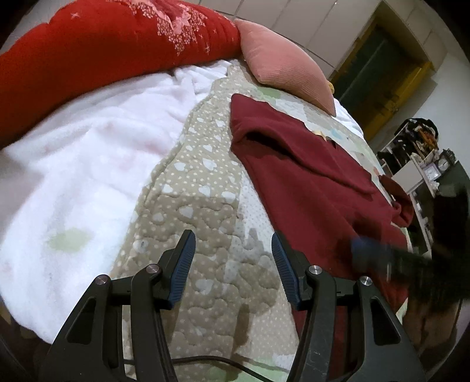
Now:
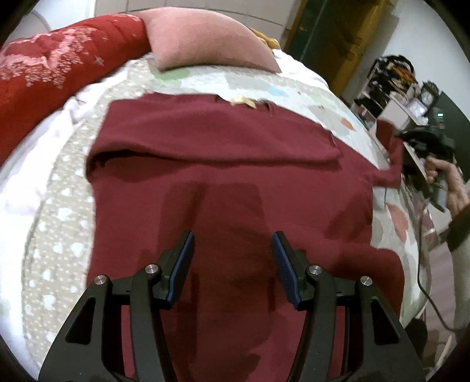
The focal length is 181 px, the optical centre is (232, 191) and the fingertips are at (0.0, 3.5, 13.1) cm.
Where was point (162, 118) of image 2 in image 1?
[285, 127]
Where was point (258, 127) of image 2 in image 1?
[333, 157]
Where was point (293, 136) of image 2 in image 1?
[350, 170]
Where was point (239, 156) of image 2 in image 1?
[328, 173]
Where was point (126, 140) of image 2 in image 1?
[274, 133]
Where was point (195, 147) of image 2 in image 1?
[308, 157]
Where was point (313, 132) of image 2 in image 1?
[360, 172]
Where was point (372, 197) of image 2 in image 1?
[388, 226]
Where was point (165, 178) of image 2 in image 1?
[293, 170]
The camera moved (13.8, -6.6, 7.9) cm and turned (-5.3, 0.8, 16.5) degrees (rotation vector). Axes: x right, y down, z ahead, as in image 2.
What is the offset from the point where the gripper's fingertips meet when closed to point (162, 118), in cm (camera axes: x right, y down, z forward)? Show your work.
Same point in image 1: (285, 127)
Lens distortion: too large to triangulate
Estimated depth ≈ 20.6 cm
Right of the camera ≈ -8.9 cm
Down from the camera ≈ -9.4 cm
Offset = (right, down, depth) − fingertips = (-8.9, -9.4, 20.6) − (0.0, 3.5, 13.1) = (-8.9, -12.9, 7.5) cm
Between the fingers? no
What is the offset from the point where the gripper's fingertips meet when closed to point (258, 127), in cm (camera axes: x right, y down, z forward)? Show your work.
Same point in image 1: (333, 157)
Lens distortion: too large to triangulate
Estimated depth ≈ 24.3 cm
Right of the camera ≈ 3.7 cm
Down from the camera ≈ -9.1 cm
Offset = (right, down, depth) − fingertips = (3.7, -9.1, 24.3) − (0.0, 3.5, 13.1) = (3.7, -12.6, 11.2) cm
Between the fingers? no
